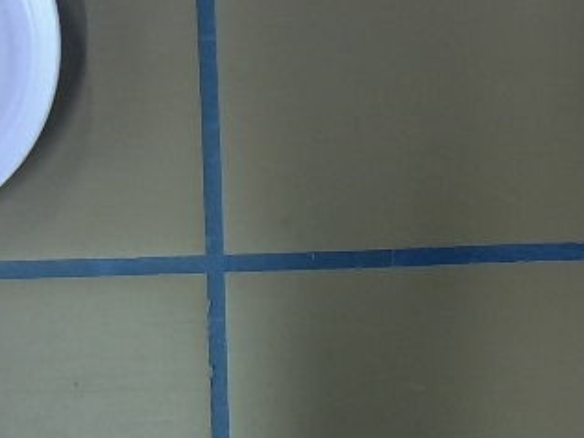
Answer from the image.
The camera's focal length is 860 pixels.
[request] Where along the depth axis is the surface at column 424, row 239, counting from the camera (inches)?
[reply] Roughly 18.6 in from the viewpoint.
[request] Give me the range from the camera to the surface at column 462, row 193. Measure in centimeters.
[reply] Close to 47.3 cm.
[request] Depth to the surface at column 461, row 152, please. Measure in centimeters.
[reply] The camera is 47.3 cm from the surface at column 461, row 152.
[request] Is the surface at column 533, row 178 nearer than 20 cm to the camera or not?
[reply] No
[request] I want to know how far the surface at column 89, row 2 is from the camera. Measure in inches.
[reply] It's roughly 18.7 in from the lens.
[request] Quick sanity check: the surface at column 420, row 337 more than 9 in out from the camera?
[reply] Yes
